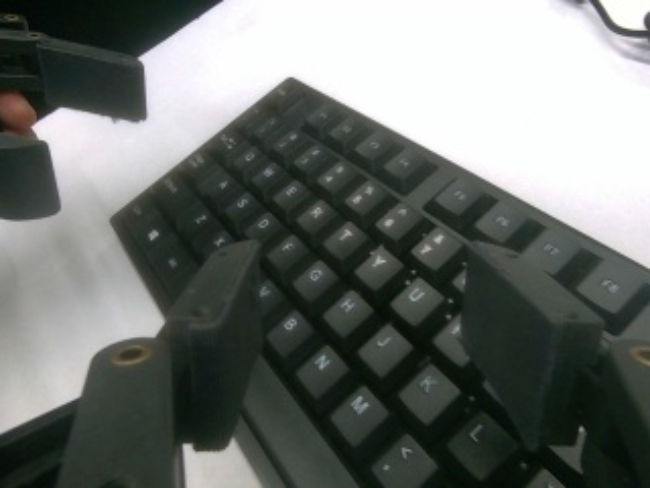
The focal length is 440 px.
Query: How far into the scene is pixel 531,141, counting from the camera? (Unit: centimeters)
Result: about 20 centimeters
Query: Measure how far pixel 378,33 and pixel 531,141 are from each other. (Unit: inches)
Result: about 5 inches
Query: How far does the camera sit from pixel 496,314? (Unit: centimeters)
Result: about 9 centimeters
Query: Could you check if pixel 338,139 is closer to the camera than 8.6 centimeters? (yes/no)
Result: no
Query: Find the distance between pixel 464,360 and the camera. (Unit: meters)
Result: about 0.13 meters
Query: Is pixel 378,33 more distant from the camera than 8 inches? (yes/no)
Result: yes
